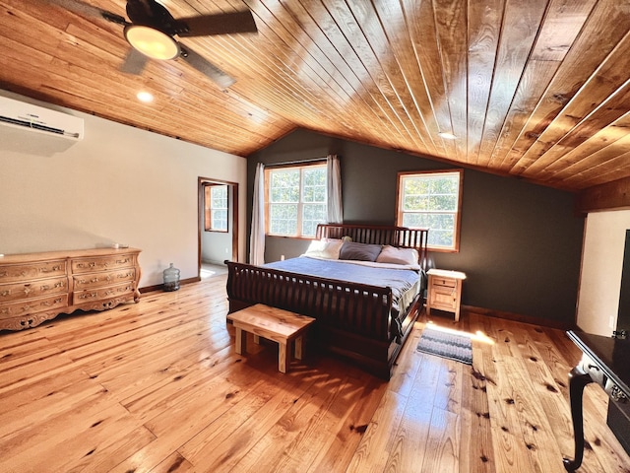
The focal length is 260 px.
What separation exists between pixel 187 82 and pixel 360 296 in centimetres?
332

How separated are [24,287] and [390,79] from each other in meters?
4.11

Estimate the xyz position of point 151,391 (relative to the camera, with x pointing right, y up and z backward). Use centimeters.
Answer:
(-123, -116, -199)

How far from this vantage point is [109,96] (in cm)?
335

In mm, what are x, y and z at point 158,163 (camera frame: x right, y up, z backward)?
(-2586, 1215, -4391)

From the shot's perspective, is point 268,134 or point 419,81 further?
point 268,134

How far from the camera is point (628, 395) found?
37.8 inches

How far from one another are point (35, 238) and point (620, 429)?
5657 mm

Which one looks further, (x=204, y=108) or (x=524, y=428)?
(x=204, y=108)

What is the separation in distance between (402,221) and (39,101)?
508 cm

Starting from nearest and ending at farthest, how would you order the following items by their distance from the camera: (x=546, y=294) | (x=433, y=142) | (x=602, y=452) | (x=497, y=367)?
1. (x=602, y=452)
2. (x=497, y=367)
3. (x=433, y=142)
4. (x=546, y=294)

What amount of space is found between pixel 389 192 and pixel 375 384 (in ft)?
10.0

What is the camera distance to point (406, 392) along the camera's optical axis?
6.84ft

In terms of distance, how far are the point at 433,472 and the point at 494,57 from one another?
2.04 m

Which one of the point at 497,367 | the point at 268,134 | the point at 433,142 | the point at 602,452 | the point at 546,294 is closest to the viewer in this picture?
the point at 602,452

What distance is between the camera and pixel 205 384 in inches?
82.3

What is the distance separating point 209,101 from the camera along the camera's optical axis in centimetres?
381

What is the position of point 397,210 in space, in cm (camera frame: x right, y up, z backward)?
(135, 43, -435)

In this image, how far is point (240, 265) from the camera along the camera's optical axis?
123 inches

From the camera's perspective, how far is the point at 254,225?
575 centimetres

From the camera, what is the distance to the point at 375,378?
2260 mm

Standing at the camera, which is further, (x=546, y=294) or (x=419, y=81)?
(x=546, y=294)

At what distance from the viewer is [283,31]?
1713mm
